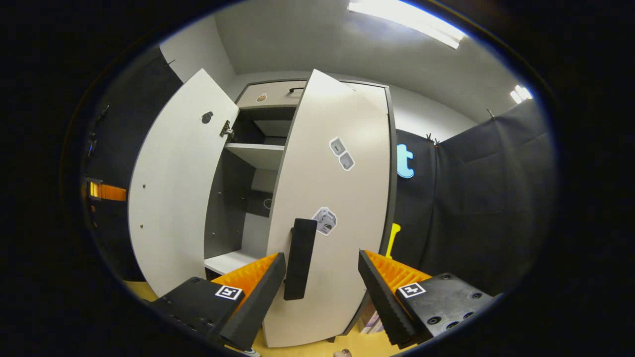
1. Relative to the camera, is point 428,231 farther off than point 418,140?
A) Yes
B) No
B
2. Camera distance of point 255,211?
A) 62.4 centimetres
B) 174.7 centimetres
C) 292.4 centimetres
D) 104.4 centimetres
A
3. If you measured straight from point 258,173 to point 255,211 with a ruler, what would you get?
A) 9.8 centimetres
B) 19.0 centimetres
B
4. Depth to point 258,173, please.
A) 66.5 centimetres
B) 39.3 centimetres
A
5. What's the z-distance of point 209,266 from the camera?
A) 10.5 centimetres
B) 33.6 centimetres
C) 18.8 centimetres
B
